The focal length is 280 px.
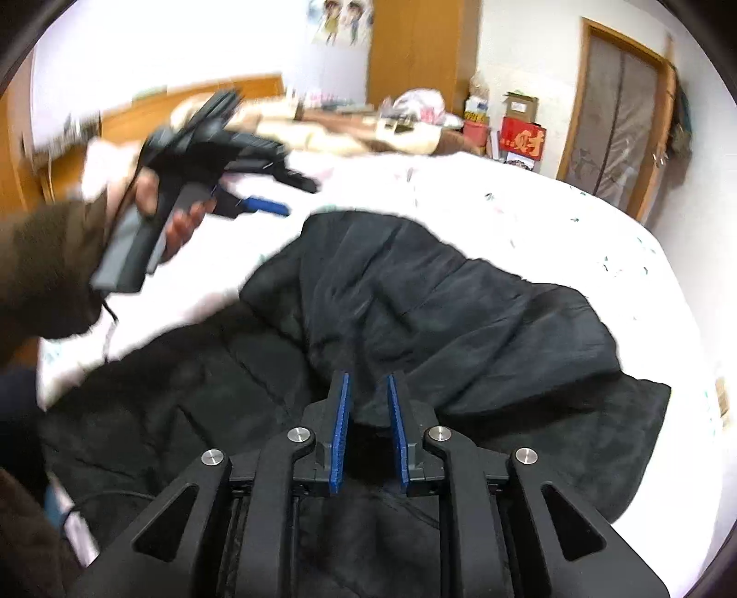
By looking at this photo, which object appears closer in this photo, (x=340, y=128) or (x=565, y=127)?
(x=340, y=128)

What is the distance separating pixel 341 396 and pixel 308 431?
0.022 metres

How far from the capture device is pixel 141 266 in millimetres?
150

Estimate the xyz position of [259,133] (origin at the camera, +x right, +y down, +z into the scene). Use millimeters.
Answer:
(-315, -519, 676)

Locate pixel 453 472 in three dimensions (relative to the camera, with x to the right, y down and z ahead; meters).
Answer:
(0.022, 0.041, 0.060)

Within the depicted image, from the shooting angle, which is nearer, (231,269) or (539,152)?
(231,269)

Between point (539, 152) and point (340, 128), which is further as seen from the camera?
point (539, 152)

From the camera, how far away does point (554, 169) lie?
6.143 ft

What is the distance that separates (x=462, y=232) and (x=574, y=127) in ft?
7.819

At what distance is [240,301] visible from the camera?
308 mm

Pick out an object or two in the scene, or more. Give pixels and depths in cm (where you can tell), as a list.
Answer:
- bed (530, 193): 69.9 cm
- black quilted coat (437, 298)

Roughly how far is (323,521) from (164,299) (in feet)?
1.250

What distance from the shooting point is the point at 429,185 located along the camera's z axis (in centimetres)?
58.5

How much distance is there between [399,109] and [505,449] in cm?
205.5

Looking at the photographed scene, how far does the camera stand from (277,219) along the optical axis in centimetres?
50.9

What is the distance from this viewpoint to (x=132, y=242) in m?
0.145

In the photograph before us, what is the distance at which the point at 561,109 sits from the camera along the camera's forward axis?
1.498 meters

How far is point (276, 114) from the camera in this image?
28.05 inches
